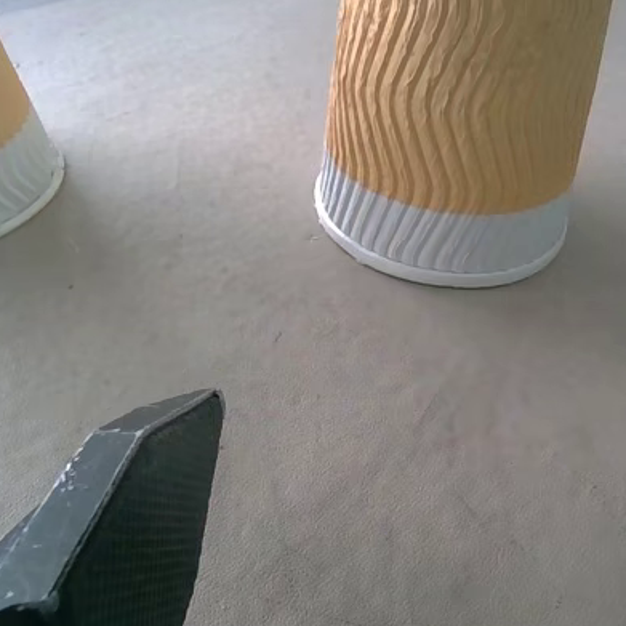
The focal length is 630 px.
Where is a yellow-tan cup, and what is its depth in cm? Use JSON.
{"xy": [463, 84], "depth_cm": 13.9}
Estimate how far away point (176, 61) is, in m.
0.24
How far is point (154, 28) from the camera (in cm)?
25.9
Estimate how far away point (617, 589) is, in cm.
12.1
